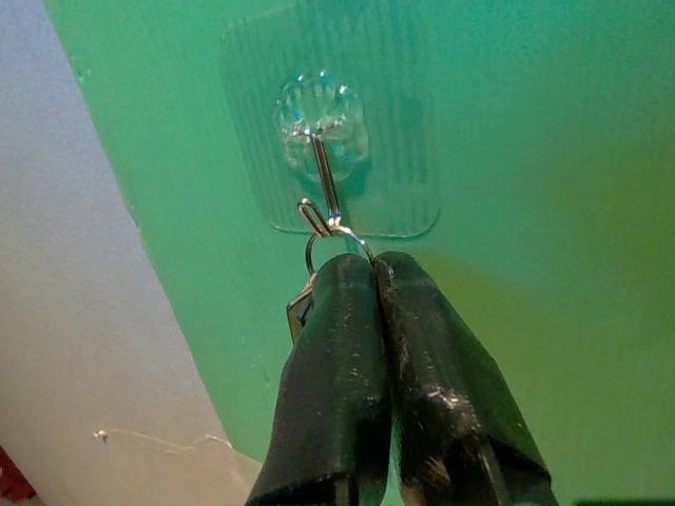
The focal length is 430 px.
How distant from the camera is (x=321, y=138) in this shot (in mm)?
114

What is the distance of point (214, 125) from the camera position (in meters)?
0.13

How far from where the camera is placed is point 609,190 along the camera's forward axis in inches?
3.57

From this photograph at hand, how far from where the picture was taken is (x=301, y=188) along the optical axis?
4.94 inches

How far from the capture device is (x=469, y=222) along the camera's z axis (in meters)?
0.11

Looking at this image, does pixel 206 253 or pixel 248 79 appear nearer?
pixel 248 79

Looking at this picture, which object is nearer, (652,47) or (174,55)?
(652,47)

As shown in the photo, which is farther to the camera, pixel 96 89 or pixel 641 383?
pixel 96 89

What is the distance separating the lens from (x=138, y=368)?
0.25 metres

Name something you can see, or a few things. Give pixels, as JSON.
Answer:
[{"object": "thin metal key ring", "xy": [309, 254]}]

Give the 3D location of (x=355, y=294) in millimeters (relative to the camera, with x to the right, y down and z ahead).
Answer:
(3, 8, 80)

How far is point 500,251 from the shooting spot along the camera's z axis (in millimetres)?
107

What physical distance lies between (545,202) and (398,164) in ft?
0.12

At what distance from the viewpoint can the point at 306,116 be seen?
0.11 meters

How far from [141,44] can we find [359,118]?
0.07m

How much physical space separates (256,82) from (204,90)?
0.02 m

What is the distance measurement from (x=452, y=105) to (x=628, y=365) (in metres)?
0.08

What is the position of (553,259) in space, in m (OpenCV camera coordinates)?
(0.052, 0.002, 0.102)
